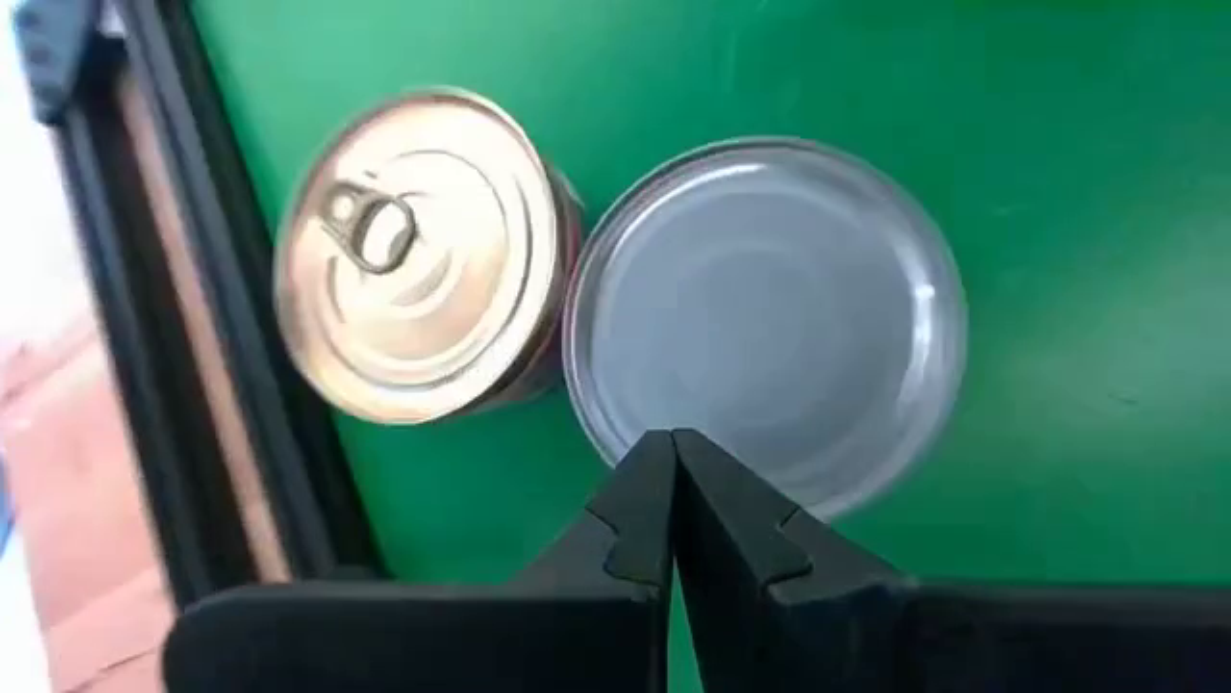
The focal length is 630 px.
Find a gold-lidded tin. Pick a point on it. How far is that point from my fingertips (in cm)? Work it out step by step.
Where the fingertips would meet: pixel (678, 460), depth ≈ 11.0 cm
Gold-lidded tin: pixel (429, 233), depth ≈ 13.8 cm
Forward = object depth - fingertip depth = 13.8 - 11.0 = 2.8 cm
Right of the fingertips ≈ -5.2 cm
Down from the fingertips ≈ -4.5 cm
Distance = √(forward² + right² + down²) = √(2.8² + (-5.2)² + (-4.5)²) = 7.4 cm
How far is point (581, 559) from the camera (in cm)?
6.2
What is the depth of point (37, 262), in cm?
25.5
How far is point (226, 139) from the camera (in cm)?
22.2
